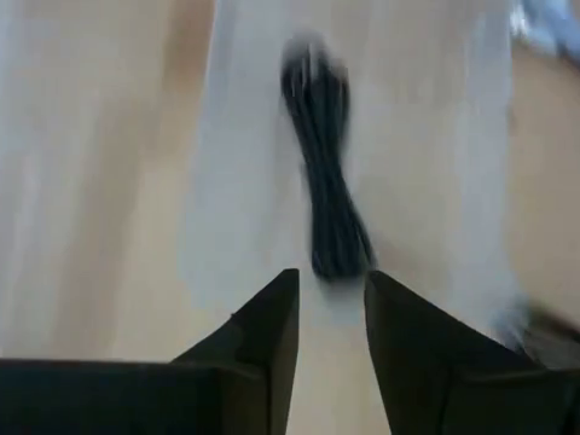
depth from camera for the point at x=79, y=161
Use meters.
0.295

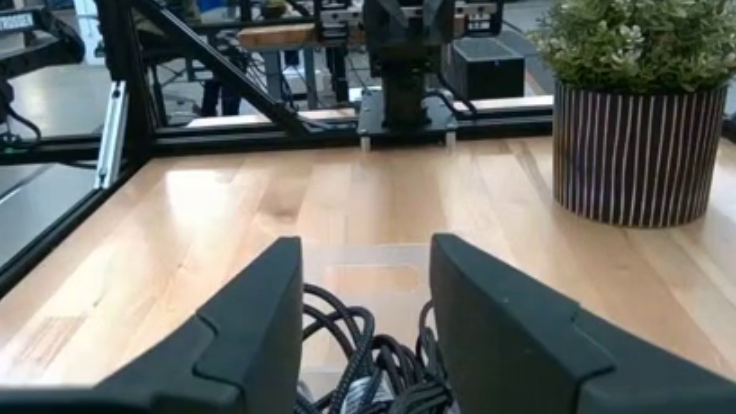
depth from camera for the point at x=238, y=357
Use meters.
0.063

